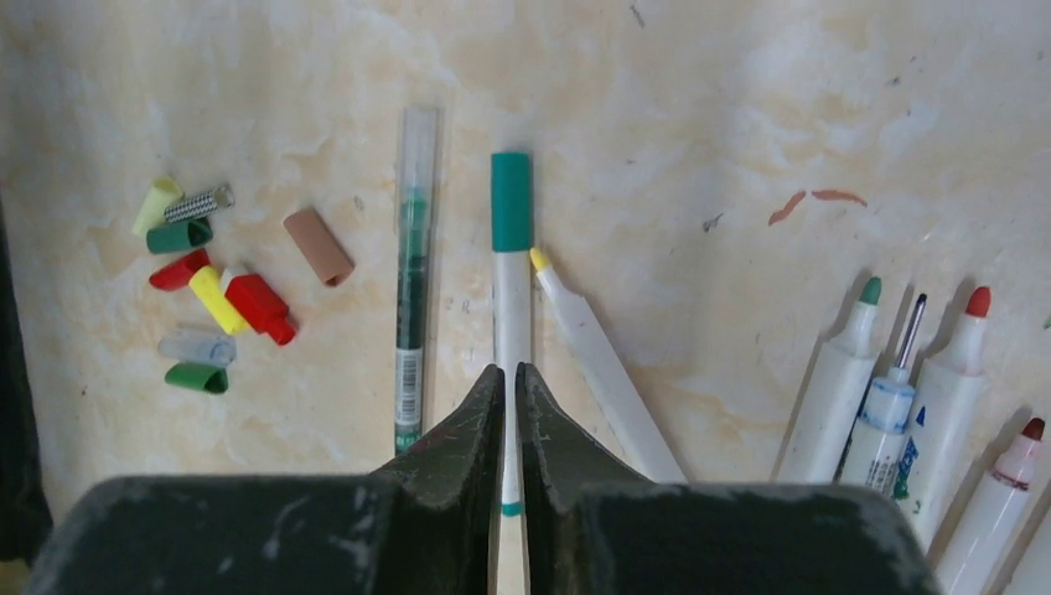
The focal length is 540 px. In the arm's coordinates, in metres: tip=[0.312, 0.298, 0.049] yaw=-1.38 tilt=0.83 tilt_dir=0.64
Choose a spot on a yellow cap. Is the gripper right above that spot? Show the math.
Yellow cap: at (538, 257)
Spot straight below the gripper: (554, 351)
Offset right in the image: about -0.004 m
Offset up in the image: about 0.031 m
Image right, in the arm's axes = (cos(yaw), sin(yaw)) = (cos(-1.38), sin(-1.38)) = (0.190, -0.982)
Image up, in the arm's axes = (-sin(yaw), cos(yaw)) = (0.982, 0.190)
Move = offset right * image right + offset up * image up = -0.004 * (0.190, -0.982) + 0.031 * (0.982, 0.190) = (0.030, 0.010) m
Target = tip + move = (0.312, 0.298) + (0.030, 0.010) = (0.342, 0.308) m
Distance to move = sqrt(0.030^2 + 0.010^2) = 0.032 m
Lined up (within 0.02 m)? 0.032 >= 0.02, so no
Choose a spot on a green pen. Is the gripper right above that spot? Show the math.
Green pen: at (418, 118)
Spot straight below the gripper: (554, 351)
Offset right in the image: about -0.047 m
Offset up in the image: about 0.077 m
Image right, in the arm's axes = (cos(yaw), sin(yaw)) = (cos(-1.38), sin(-1.38)) = (0.190, -0.982)
Image up, in the arm's axes = (-sin(yaw), cos(yaw)) = (0.982, 0.190)
Move = offset right * image right + offset up * image up = -0.047 * (0.190, -0.982) + 0.077 * (0.982, 0.190) = (0.067, 0.061) m
Target = tip + move = (0.312, 0.298) + (0.067, 0.061) = (0.379, 0.359) m
Distance to move = sqrt(0.067^2 + 0.061^2) = 0.091 m
Lined up (within 0.02 m)? 0.091 >= 0.02, so no
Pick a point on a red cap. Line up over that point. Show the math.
Red cap: at (169, 279)
Spot straight below the gripper: (554, 351)
Offset right in the image: about -0.185 m
Offset up in the image: about 0.017 m
Image right, in the arm's axes = (cos(yaw), sin(yaw)) = (cos(-1.38), sin(-1.38)) = (0.190, -0.982)
Image up, in the arm's axes = (-sin(yaw), cos(yaw)) = (0.982, 0.190)
Move = offset right * image right + offset up * image up = -0.185 * (0.190, -0.982) + 0.017 * (0.982, 0.190) = (-0.018, 0.185) m
Target = tip + move = (0.312, 0.298) + (-0.018, 0.185) = (0.294, 0.483) m
Distance to move = sqrt((-0.018)^2 + 0.185^2) = 0.186 m
Lined up to begin with (within 0.02 m)? 0.186 >= 0.02, so no
